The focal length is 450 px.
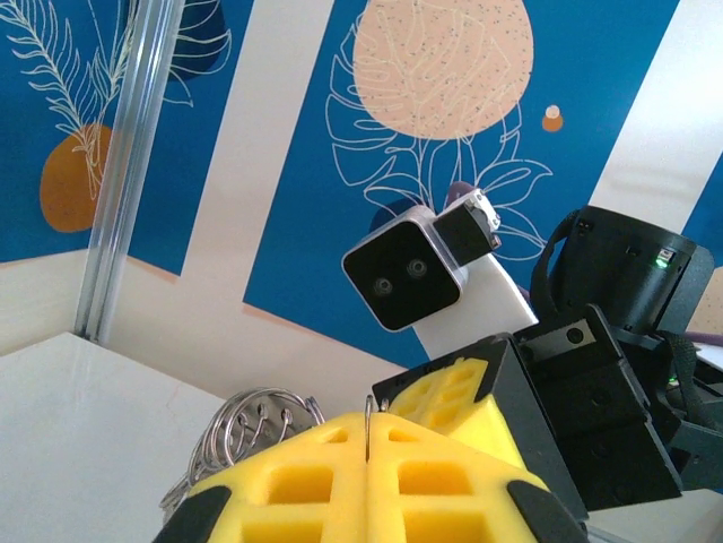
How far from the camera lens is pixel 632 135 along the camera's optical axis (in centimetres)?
56.9

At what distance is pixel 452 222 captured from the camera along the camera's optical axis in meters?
0.181

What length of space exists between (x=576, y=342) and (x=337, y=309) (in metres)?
0.520

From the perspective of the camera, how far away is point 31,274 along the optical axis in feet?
1.955

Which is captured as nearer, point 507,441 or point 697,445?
point 507,441

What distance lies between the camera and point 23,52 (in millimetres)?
481

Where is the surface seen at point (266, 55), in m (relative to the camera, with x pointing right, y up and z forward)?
(-0.137, 0.306, 0.630)

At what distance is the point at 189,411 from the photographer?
0.604 m

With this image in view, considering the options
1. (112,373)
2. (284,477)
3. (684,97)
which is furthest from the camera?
(112,373)

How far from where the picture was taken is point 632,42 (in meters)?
0.553

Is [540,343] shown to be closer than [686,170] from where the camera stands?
Yes

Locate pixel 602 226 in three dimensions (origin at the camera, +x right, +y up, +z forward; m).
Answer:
(0.122, 0.022, 0.224)

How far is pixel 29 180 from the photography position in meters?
0.544

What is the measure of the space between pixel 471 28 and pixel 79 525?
0.705 m

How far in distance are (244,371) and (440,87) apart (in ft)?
1.698

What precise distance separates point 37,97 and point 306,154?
1.075 feet

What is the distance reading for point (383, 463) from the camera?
2.75 inches
